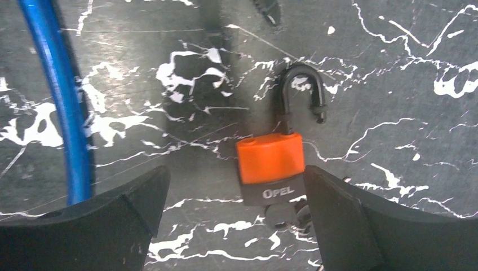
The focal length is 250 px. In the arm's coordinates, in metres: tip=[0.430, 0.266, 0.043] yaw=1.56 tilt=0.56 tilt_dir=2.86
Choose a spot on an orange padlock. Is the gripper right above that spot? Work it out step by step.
Orange padlock: at (269, 152)
Where the gripper would land: (222, 154)
Offset right in the image ~ 0.026 m
Offset up in the image ~ 0.008 m
Image right, in the arm's axes = (cos(yaw), sin(yaw)) = (cos(1.56), sin(1.56)) = (0.011, 1.000)
Image up, in the arm's axes = (-sin(yaw), cos(yaw)) = (-1.000, 0.011)
Move = offset right * image right + offset up * image up = 0.026 * (0.011, 1.000) + 0.008 * (-1.000, 0.011) = (-0.008, 0.026) m
Goal = tip + move = (0.430, 0.266) + (-0.008, 0.026) = (0.422, 0.292) m
Distance to move = sqrt((-0.008)**2 + 0.026**2) = 0.027 m
Lined up (within 0.02 m)? 0.027 >= 0.02, so no
